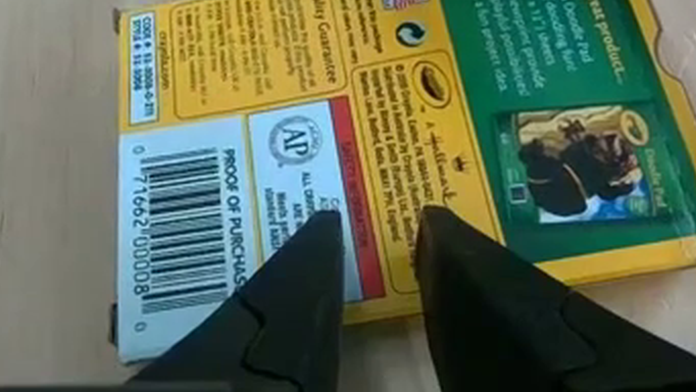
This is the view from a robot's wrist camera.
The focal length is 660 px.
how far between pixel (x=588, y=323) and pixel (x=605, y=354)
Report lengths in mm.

6 mm

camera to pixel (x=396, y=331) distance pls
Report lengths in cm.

8.8 cm

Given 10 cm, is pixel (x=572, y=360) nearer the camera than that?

yes

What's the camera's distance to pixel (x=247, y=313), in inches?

2.8 in

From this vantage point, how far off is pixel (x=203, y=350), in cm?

6.5 cm

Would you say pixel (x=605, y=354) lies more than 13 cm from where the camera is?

no

